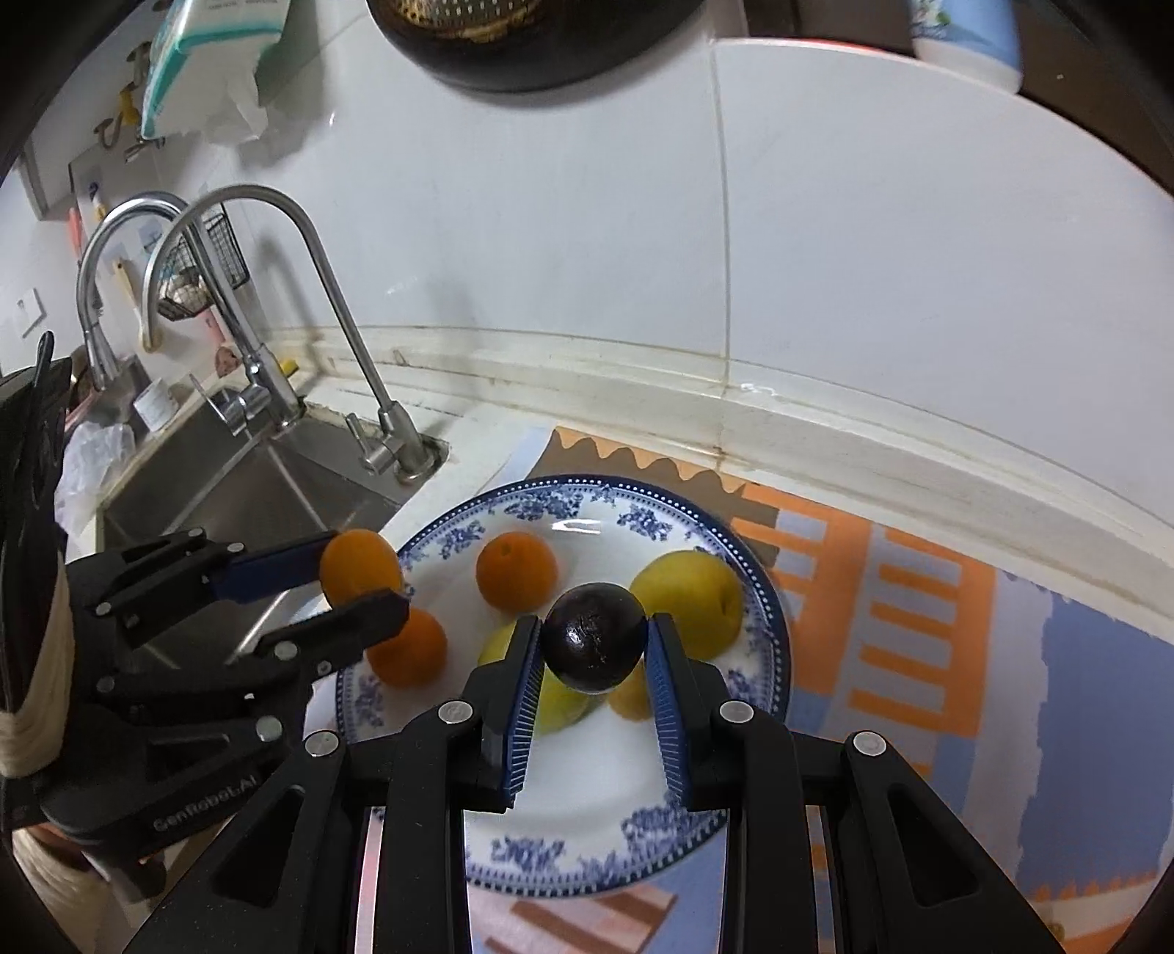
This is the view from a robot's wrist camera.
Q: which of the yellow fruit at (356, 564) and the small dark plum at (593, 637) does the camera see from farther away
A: It would be the yellow fruit.
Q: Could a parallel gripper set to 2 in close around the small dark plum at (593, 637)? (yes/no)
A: yes
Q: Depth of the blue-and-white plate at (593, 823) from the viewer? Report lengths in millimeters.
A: 144 mm, roughly.
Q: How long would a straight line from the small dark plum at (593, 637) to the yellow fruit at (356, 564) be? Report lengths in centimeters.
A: Roughly 9.2 cm in a straight line.
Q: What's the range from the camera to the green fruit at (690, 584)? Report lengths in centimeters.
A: It's roughly 16.7 cm from the lens.
